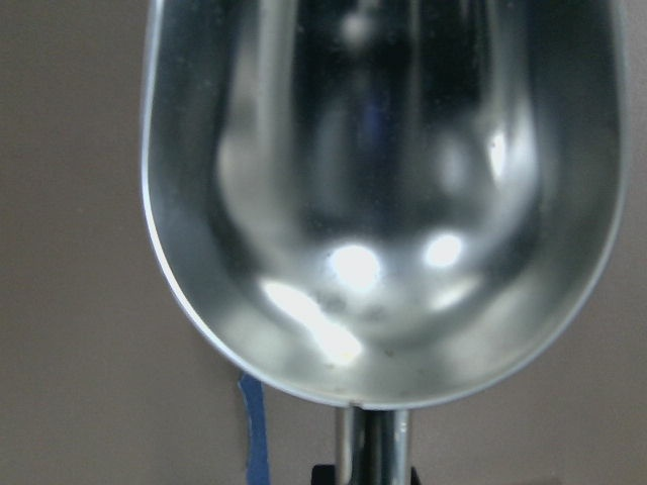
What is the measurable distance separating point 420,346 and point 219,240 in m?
0.058

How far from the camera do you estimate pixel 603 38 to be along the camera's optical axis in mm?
121

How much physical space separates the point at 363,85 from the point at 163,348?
122mm

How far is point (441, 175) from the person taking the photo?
13.1 cm

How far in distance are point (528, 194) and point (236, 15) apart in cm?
9.1

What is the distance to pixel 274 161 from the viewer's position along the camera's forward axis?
12.9cm

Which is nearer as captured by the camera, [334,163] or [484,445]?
[334,163]

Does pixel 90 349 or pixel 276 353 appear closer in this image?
pixel 276 353

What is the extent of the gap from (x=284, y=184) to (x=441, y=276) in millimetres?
50

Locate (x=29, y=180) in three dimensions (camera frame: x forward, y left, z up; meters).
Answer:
(0.160, 0.101, 0.021)

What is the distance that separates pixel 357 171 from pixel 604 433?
0.171 meters

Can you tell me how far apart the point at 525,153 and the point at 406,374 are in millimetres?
69

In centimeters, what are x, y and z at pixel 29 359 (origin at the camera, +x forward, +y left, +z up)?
(17.7, 11.2, -4.5)

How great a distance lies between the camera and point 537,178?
12.7cm

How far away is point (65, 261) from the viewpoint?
168mm

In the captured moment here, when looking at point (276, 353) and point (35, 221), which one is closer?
point (276, 353)

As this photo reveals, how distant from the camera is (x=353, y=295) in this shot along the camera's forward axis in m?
0.124

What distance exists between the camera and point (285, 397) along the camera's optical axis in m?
0.188

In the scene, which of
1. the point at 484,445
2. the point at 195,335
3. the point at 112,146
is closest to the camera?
the point at 112,146

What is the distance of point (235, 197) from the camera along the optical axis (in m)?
0.125

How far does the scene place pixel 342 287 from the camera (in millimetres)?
125

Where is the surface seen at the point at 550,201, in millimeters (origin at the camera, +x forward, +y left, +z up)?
(125, -61, 11)

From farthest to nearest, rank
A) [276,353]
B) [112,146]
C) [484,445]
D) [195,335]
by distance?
1. [484,445]
2. [195,335]
3. [112,146]
4. [276,353]
